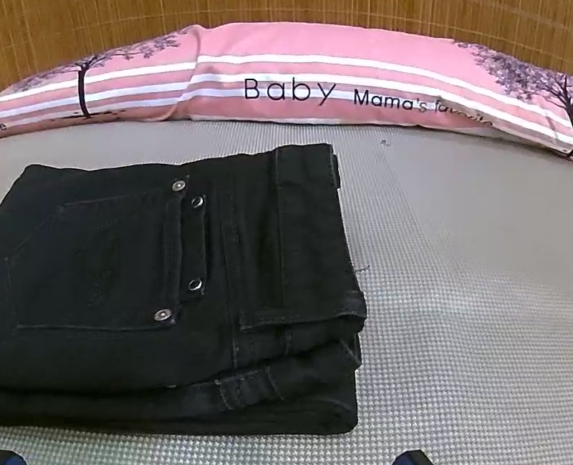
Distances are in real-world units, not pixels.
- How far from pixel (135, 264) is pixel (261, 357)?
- 10.5cm
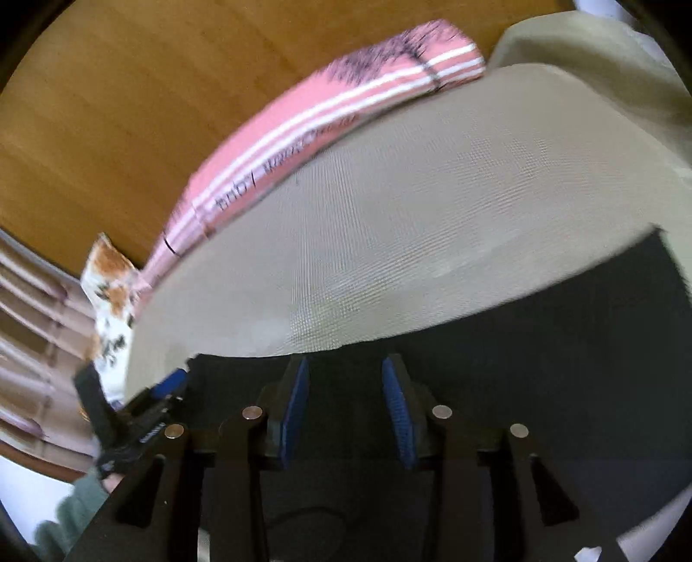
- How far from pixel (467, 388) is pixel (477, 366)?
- 1.6cm
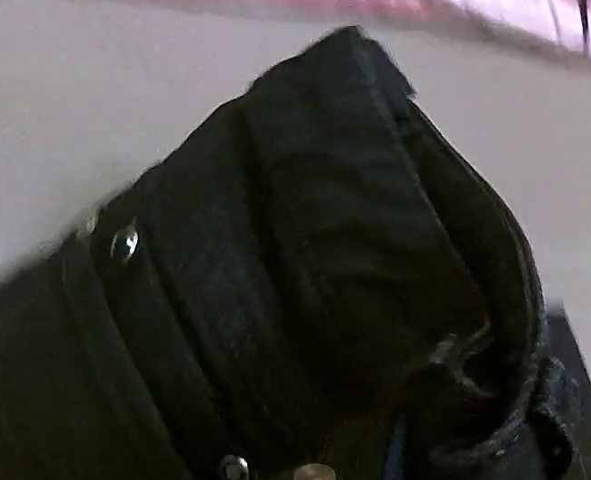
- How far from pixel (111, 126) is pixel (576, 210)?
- 31.6cm
